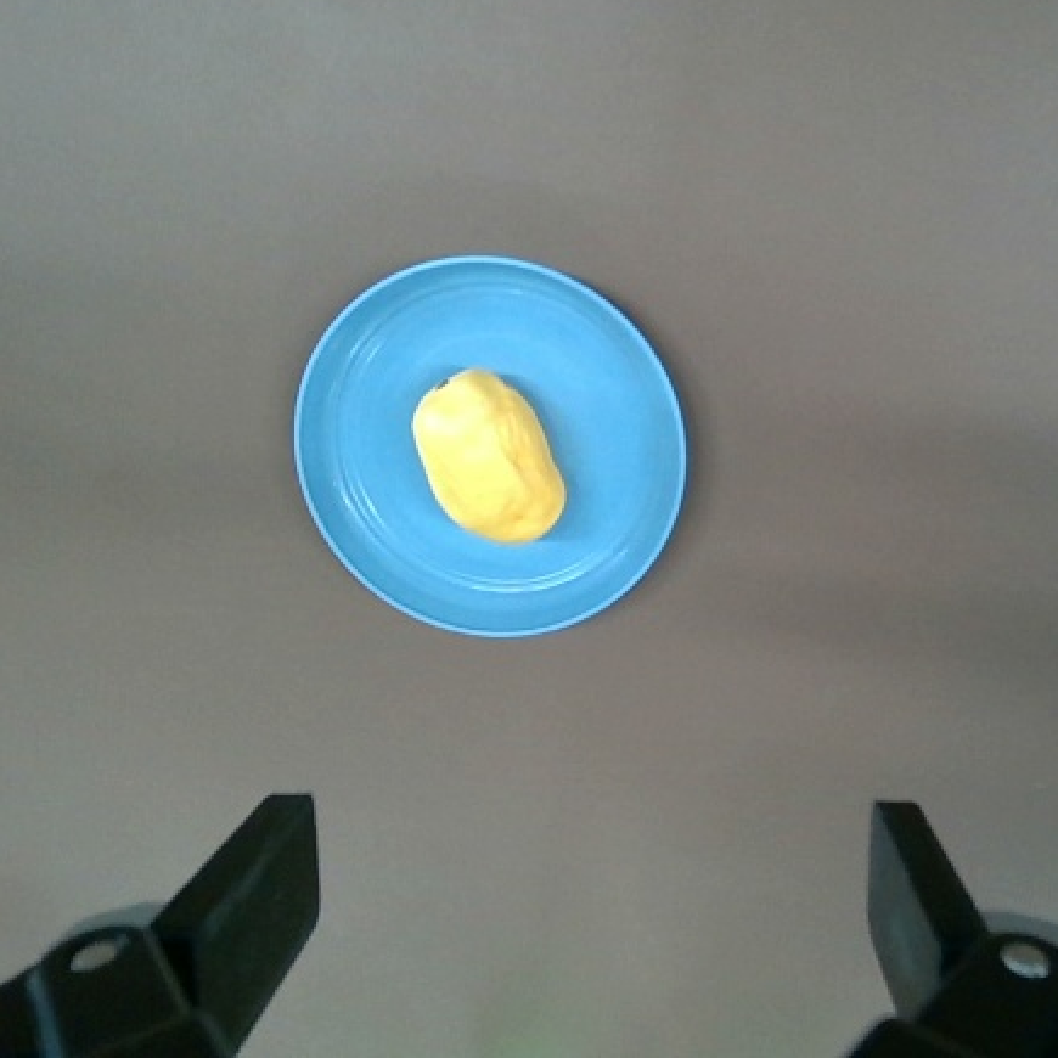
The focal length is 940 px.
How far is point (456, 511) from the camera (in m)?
0.453
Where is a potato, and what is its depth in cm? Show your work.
Pixel: (490, 456)
Edges: (455, 376), (519, 542)
Size in pixels = √((519 - 455)² + (542 - 376)²) = 178 px
Physical size ≈ 8.6 cm
Depth = focal length · physical size / size in pixels = 940 · 8.6 / 178 = 45.4 cm
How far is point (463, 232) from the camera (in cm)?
46.7
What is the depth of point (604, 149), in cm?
45.3
